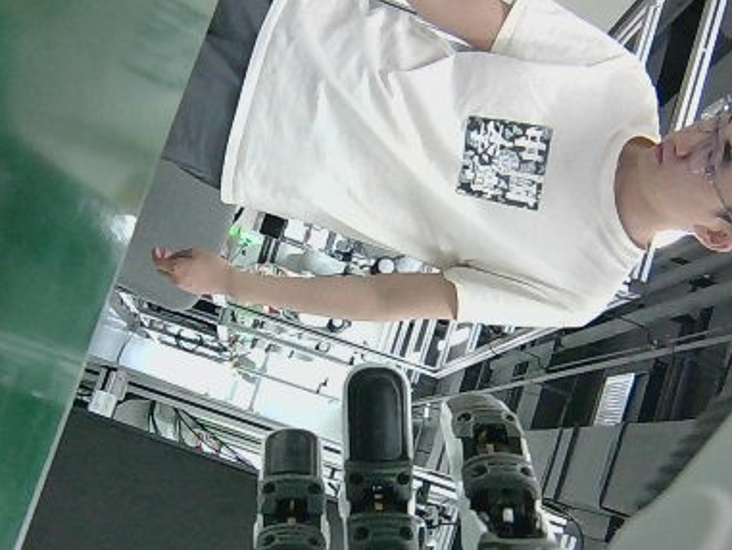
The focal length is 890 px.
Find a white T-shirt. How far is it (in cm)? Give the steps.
Position in the image: (465, 162)
Edge pixels: (236, 118), (615, 168)
Size in the image = √((615 - 236)² + (168 - 118)²) = 382 px
Real size ≈ 48.1 cm
Distance from the camera = focal length · real size / size in the image = 890 · 48.1 / 382 = 112.1 cm
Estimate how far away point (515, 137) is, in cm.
110.3
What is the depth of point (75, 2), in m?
0.133
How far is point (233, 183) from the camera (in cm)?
115.3
